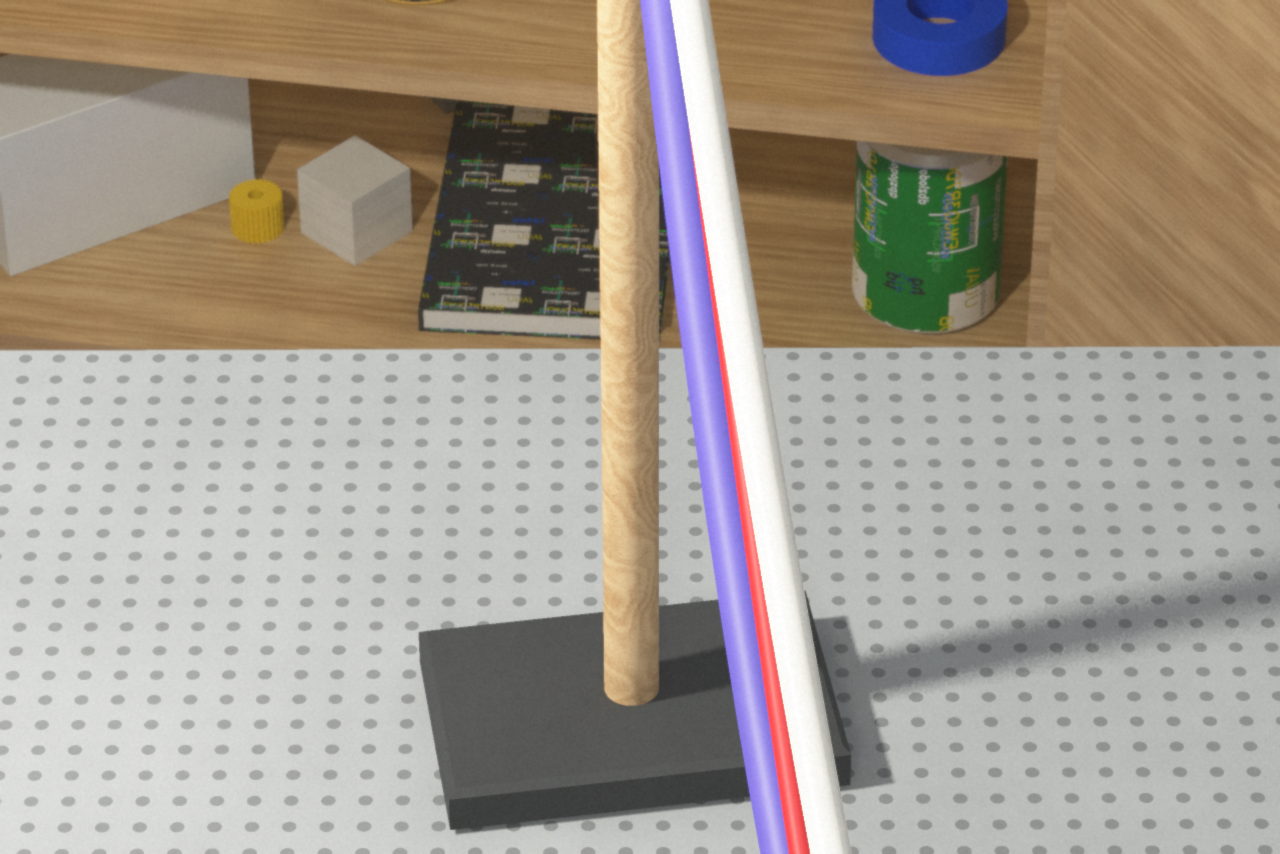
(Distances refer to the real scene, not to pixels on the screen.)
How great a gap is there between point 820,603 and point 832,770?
364mm

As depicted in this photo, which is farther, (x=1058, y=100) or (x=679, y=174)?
(x=1058, y=100)

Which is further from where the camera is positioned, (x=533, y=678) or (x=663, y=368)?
(x=663, y=368)

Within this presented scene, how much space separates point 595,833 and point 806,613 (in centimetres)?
29.0

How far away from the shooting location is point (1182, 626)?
1.304m

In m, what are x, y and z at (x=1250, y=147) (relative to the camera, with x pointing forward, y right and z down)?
(2.023, 0.259, -0.119)

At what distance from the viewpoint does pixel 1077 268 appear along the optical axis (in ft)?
7.206

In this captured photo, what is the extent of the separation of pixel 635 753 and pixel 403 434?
164 mm

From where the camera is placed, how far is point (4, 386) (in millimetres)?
1386

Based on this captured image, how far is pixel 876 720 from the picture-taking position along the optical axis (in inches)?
50.22

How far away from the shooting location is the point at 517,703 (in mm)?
1259

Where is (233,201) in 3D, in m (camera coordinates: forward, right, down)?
(2.412, -0.206, -0.114)

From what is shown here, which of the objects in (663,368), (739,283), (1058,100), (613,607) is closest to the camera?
(739,283)

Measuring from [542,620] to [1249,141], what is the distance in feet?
2.656

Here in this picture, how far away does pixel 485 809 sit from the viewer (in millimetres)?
1238

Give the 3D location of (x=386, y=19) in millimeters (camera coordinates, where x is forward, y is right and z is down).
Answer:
(2245, -120, -192)

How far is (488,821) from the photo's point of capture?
1241 mm

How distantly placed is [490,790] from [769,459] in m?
0.280

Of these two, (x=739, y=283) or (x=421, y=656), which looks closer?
(x=739, y=283)

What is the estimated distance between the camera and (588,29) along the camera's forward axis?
2.238 metres

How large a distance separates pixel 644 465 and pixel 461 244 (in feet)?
3.925

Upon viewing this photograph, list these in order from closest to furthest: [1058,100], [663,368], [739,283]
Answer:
[739,283], [663,368], [1058,100]

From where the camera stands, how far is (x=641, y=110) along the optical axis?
1.136 meters
